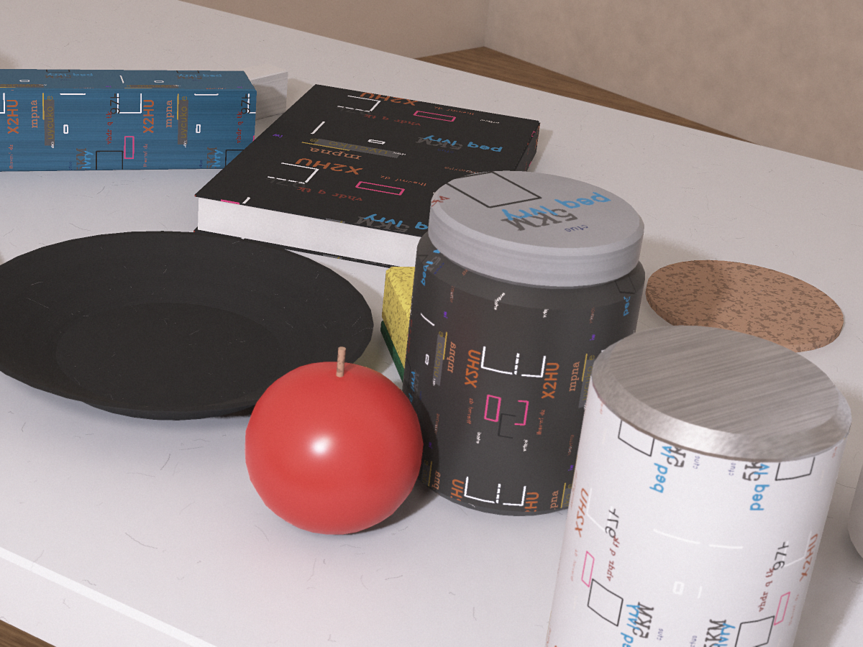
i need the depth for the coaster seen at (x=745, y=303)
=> about 27.6in
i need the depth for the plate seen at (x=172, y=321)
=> about 24.5in
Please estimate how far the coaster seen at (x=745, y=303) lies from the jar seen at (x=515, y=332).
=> about 10.0in
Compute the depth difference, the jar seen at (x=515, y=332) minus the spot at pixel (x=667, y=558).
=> about 5.0in
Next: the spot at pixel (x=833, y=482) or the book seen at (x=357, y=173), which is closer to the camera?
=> the spot at pixel (x=833, y=482)
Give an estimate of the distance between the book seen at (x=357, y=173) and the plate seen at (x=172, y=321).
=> about 6.9in
